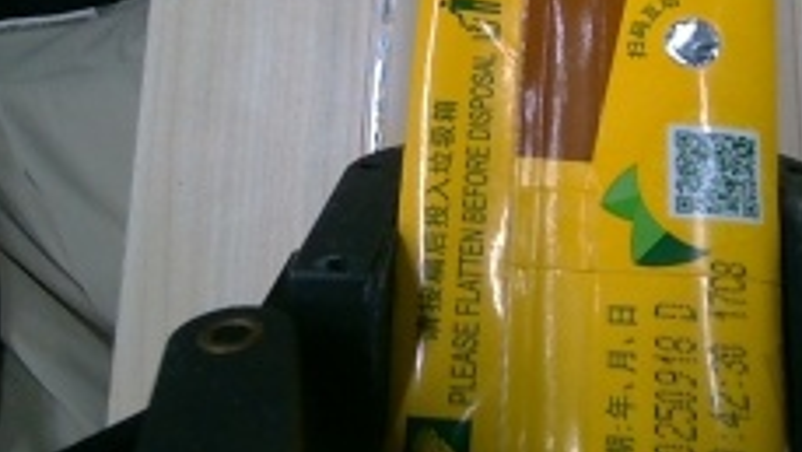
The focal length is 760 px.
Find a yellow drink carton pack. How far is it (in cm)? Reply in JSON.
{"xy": [586, 436], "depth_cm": 7.6}
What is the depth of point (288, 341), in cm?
6.7
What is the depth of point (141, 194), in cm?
20.8
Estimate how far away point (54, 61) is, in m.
0.308
